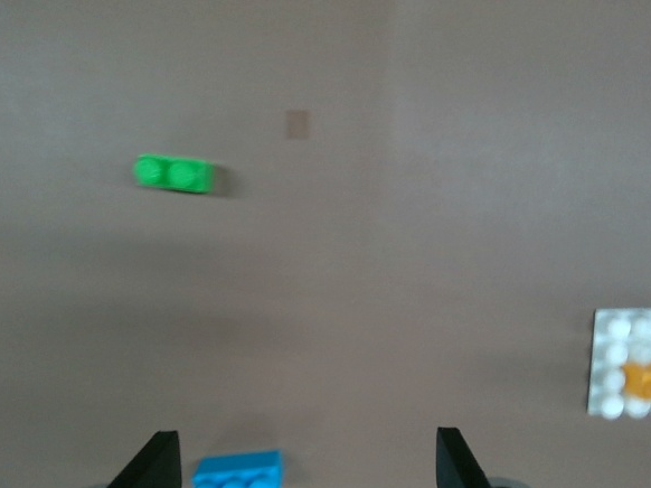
(1) Tell me the sideways distance I'd have to cover to line up with the green brick at 175,172.
Solution: Left: 0.148 m.
(2) how about the green brick at 175,172, up or down from the gripper axis in the gripper cam?
Solution: Up.
(3) Robot self-check: advance 0.14 m in gripper direction; still short of the green brick at 175,172?
Solution: Yes.
